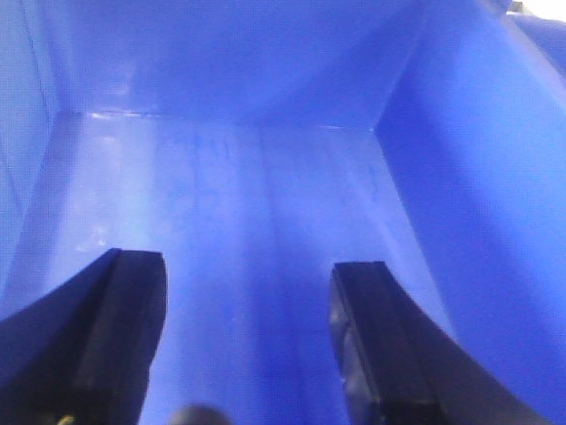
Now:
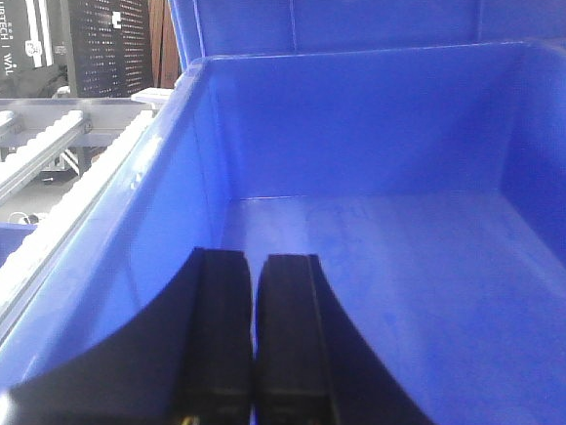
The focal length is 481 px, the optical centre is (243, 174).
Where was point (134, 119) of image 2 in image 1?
out of view
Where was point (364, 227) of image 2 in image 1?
[222, 170]
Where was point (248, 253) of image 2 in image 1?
[72, 204]
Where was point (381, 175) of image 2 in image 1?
[251, 102]
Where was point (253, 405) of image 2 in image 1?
moved
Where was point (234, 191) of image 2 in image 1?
[65, 103]
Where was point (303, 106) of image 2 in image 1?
[160, 7]
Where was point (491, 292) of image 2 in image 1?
hidden
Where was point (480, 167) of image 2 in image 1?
[361, 105]
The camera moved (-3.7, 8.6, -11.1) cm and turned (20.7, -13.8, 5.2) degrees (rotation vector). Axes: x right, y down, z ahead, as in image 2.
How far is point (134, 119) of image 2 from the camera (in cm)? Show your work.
Match in image 1: out of view, so can't triangulate
Depth by eye ≈ 95.5 cm
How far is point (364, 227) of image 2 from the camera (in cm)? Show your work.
Match in image 1: (222, 170)
Lens distortion: small
Without the rotation = (222, 170) rotated by (-20.7, 13.8, -5.2) degrees = (351, 350)
Disparity in y = 350 - 227 = 123 px
Pixels from centre = 350 - 174 = 176 px
Depth = (focal length · move down - pixels from centre · move ahead) / disparity = (481 · 8.6 - 176 · (-11.1)) / 123 = (4136.6 - (-1953.6)) / 123 = 6090.2 / 123 = 49.5 cm
